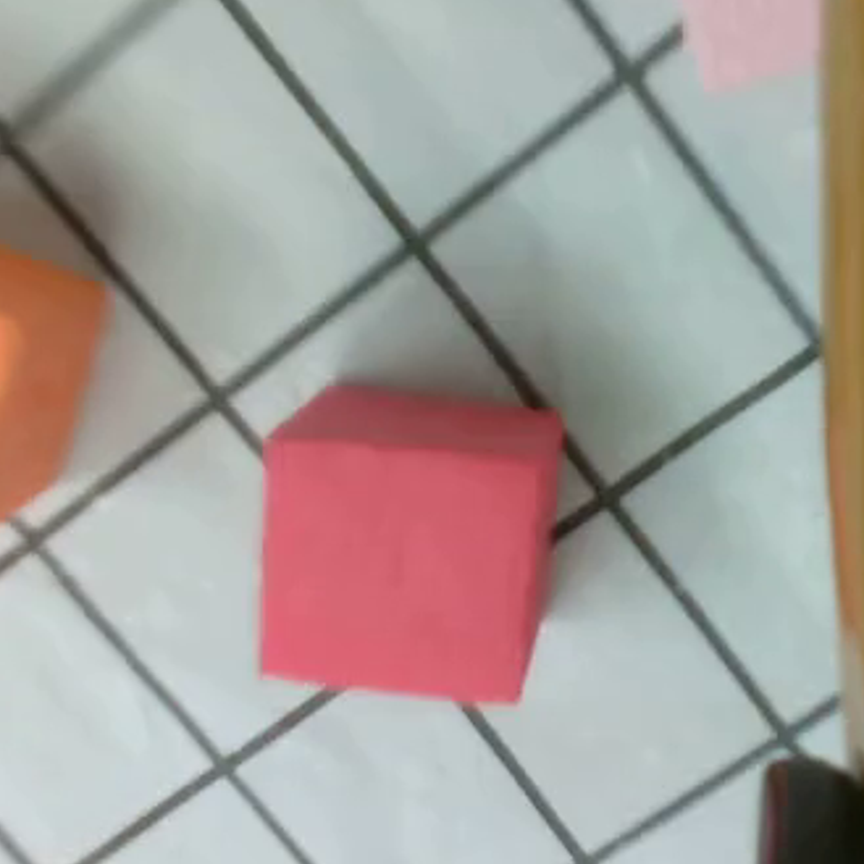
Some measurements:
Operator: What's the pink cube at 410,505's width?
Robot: roughly 1.6 inches
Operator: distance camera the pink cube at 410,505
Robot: roughly 8.7 inches
